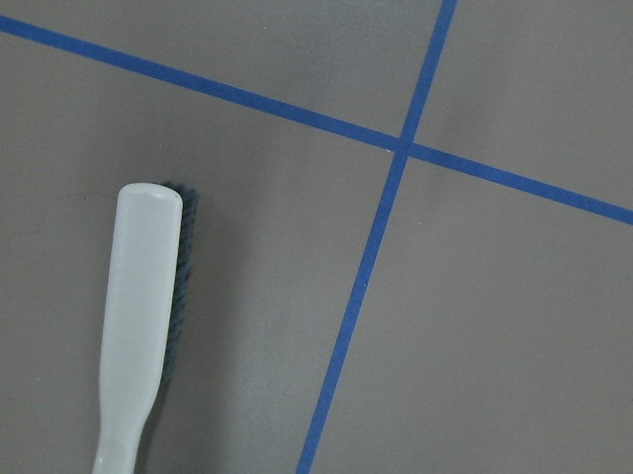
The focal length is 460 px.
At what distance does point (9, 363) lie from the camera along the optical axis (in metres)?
0.330

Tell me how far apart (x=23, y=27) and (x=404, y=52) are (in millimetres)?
261

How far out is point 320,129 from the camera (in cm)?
32.3

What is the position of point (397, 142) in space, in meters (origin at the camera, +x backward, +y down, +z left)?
(-0.325, -0.066, -0.056)

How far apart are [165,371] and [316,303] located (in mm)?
121

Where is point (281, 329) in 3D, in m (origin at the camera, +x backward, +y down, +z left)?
(-0.335, 0.069, 0.027)

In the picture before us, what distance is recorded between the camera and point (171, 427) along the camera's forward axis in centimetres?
33.9

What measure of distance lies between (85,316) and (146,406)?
0.282 feet

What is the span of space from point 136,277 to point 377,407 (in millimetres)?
197

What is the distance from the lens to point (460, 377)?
343 mm

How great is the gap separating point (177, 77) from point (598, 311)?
0.351m

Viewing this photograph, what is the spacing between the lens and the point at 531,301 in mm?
339

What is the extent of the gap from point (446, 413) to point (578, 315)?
12.3cm

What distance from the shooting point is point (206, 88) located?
1.042ft

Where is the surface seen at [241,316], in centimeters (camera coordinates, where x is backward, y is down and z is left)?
(-33.3, 5.9, 5.5)

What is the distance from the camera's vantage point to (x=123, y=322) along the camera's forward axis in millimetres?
282

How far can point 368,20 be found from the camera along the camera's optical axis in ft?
1.040

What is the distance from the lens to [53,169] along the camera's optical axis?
0.319 m
